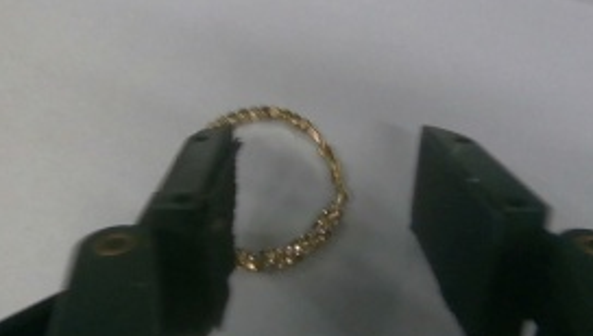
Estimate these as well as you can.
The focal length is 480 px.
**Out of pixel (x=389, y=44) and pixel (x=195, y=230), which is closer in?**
pixel (x=195, y=230)

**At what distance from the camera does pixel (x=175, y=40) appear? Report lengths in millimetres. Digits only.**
140

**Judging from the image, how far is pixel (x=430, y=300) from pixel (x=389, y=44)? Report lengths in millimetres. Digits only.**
70

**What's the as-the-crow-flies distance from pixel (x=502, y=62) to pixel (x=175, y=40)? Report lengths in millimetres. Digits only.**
95

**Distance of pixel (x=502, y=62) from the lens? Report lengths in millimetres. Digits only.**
133

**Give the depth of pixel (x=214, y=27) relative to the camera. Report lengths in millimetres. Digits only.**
141

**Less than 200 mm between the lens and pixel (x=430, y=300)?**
Yes.

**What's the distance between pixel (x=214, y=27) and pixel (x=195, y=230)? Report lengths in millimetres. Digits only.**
87

